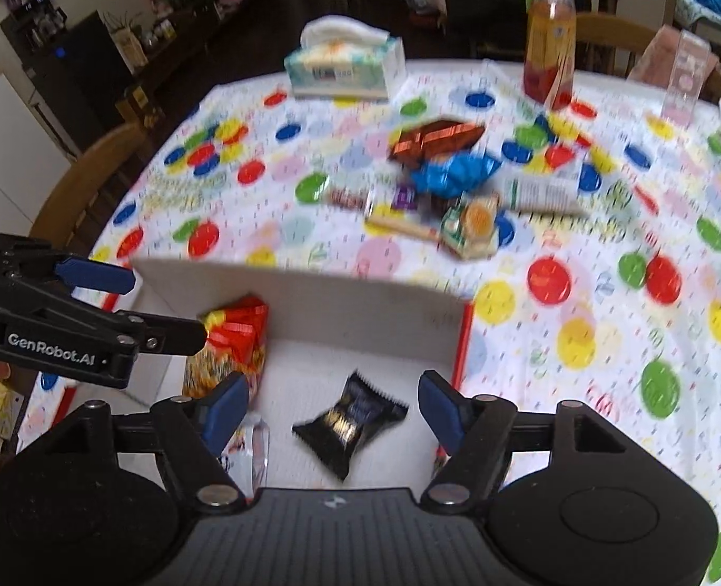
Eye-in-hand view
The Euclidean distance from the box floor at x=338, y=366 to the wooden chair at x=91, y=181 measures 64 centimetres.
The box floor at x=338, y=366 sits 33 centimetres from the camera.
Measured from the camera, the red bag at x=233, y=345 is 29 centimetres away.
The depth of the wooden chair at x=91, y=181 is 61 centimetres.
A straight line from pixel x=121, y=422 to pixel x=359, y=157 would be 43 centimetres long.
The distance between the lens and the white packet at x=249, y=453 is 27 centimetres.
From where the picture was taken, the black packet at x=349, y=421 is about 28 centimetres away.
